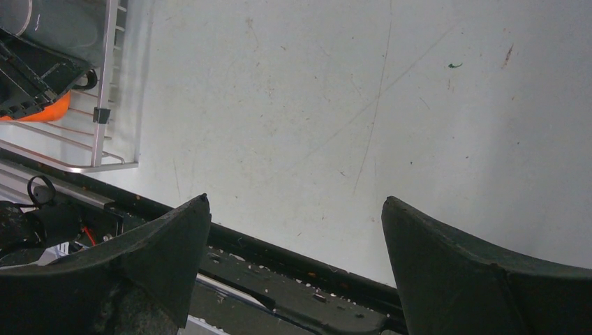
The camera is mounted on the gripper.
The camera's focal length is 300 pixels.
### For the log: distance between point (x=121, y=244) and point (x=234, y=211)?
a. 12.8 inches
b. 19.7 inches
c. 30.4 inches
a

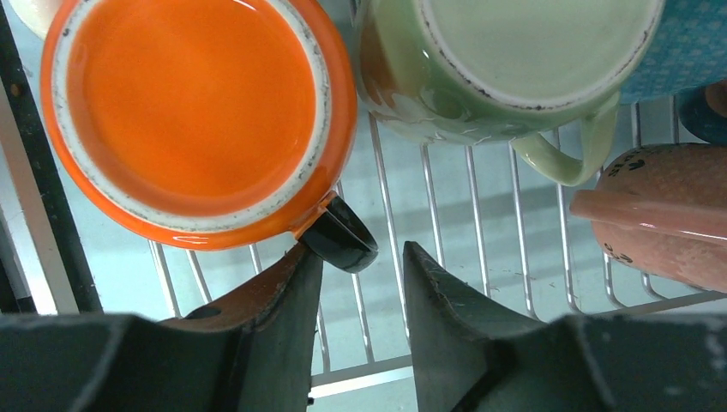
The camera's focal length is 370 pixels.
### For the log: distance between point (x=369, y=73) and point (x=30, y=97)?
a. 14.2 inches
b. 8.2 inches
b

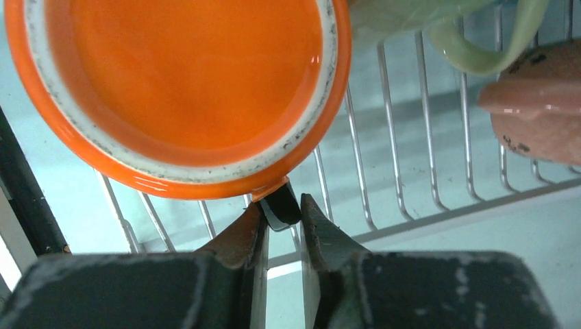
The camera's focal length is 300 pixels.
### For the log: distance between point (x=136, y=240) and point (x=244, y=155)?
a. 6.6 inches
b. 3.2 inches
a

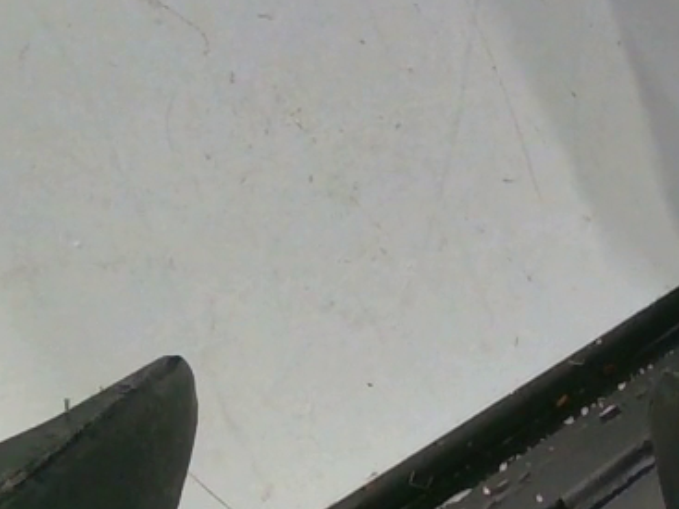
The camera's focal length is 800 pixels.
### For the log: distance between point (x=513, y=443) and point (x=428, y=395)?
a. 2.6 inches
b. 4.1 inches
a

